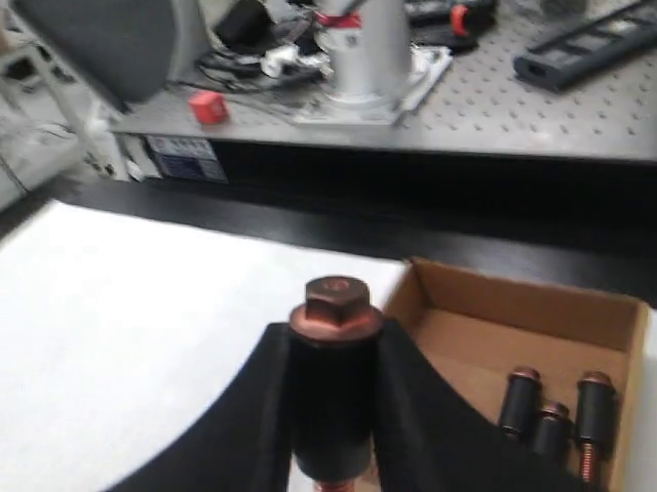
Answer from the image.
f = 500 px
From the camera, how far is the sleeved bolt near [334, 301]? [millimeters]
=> 99
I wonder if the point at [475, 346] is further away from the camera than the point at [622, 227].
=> No
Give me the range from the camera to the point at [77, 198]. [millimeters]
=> 693
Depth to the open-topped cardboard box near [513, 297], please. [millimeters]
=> 352
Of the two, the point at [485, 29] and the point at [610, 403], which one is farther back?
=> point at [485, 29]
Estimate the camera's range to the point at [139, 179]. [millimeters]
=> 705
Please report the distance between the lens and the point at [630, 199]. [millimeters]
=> 410
